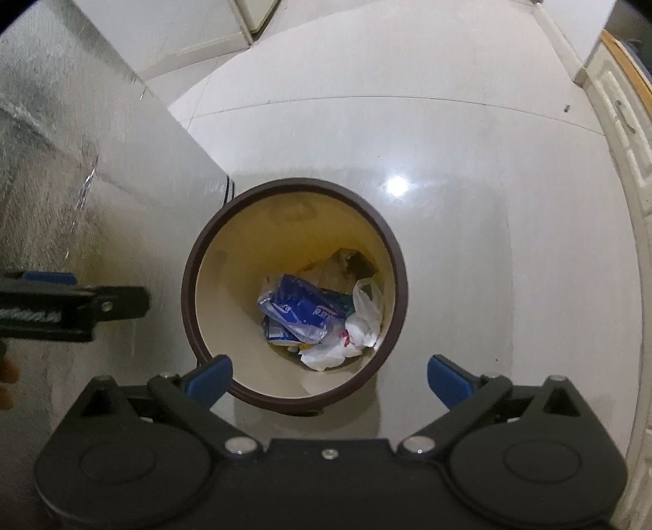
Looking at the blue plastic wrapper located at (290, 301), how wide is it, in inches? The real width of the blue plastic wrapper located at (290, 301) is roughly 3.1 in.
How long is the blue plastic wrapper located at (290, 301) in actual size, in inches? From one end to the other, the blue plastic wrapper located at (290, 301) is roughly 5.2 in.
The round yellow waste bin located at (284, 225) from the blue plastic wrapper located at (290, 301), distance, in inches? The straight-line distance between the round yellow waste bin located at (284, 225) and the blue plastic wrapper located at (290, 301) is 4.6 in.
